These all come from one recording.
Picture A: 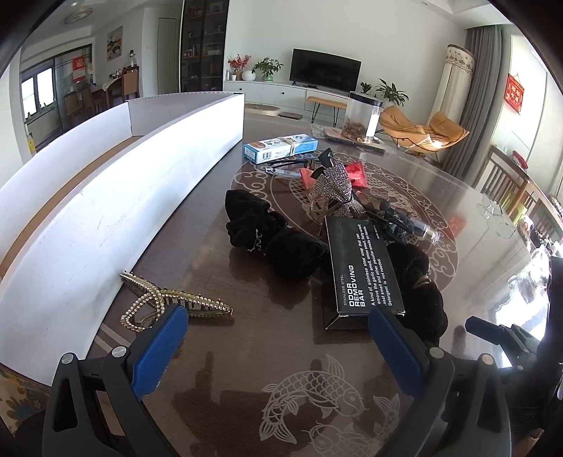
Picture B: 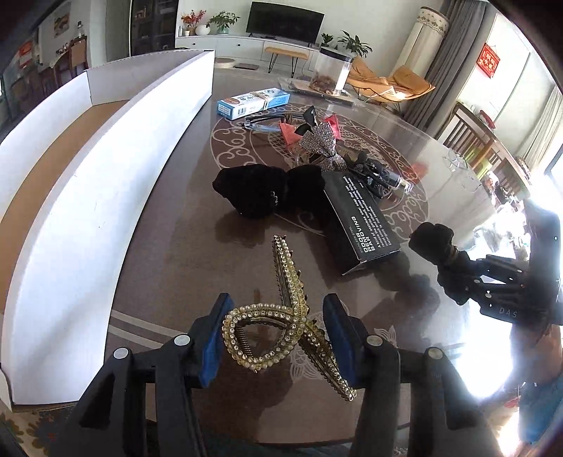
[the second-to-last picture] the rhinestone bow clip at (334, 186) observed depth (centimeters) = 21
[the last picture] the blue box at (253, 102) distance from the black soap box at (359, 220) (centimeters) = 27
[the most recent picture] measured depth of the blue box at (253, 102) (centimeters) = 30
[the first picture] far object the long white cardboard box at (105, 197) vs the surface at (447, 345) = surface at (447, 345)
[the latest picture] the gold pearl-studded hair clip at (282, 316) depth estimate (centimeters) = 11
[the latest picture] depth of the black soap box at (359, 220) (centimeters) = 19
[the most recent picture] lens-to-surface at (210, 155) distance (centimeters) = 25
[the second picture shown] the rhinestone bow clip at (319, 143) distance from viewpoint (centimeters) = 22
